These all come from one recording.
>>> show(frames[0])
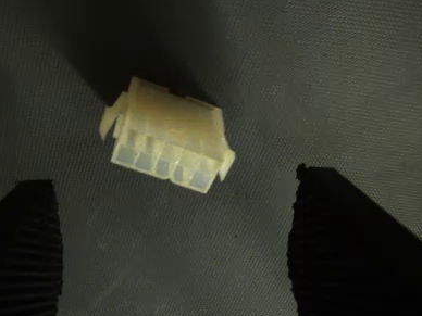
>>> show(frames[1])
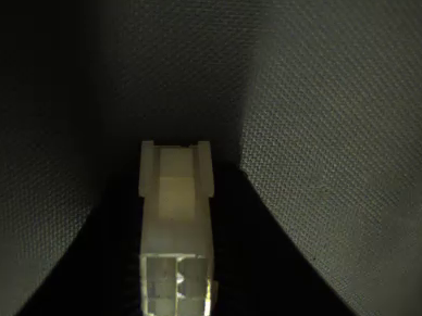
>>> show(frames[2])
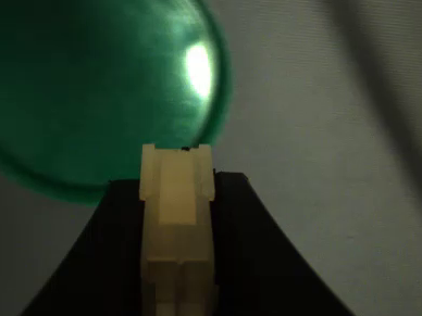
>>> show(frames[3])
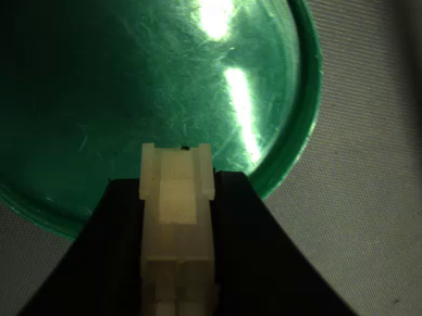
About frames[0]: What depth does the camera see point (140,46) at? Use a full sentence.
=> Along the camera's viewing axis, point (140,46) is 15.6 centimeters out.
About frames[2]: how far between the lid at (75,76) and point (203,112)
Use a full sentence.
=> The lid at (75,76) and point (203,112) sit about 4.2 centimeters from each other.
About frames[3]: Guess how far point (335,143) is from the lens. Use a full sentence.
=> Point (335,143) sits 18.5 centimeters from the camera.
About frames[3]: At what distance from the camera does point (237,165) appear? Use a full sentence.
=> The estimated depth of point (237,165) from the camera is 18.0 centimeters.
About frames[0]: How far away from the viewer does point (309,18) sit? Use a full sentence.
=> As far as I can tell, point (309,18) is 15.5 centimeters from the camera.
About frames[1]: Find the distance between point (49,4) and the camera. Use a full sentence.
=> The range from the camera to point (49,4) is 10.5 centimeters.
